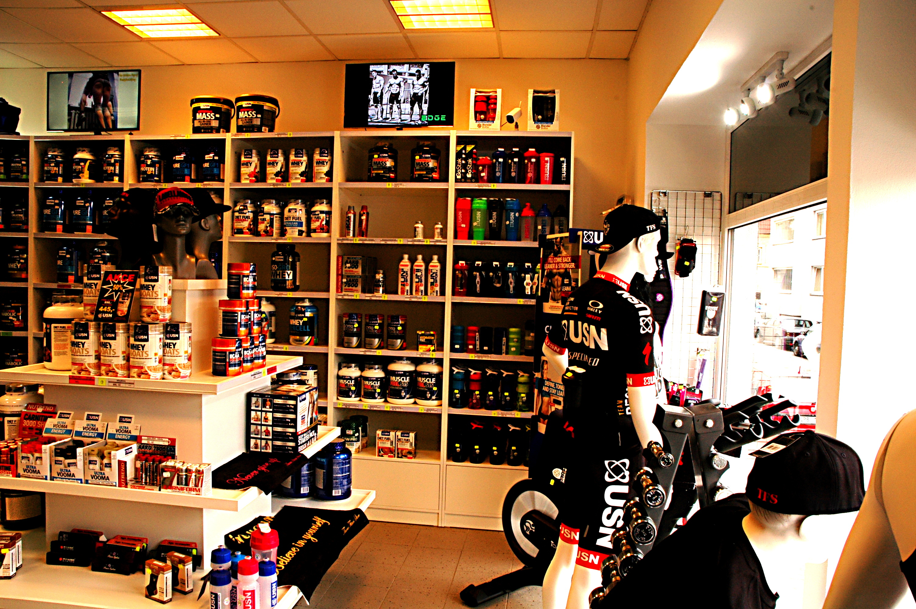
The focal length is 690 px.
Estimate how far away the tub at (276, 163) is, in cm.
461.9
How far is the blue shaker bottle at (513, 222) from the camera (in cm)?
439.6
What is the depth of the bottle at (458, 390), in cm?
468.3
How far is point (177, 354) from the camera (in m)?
2.731
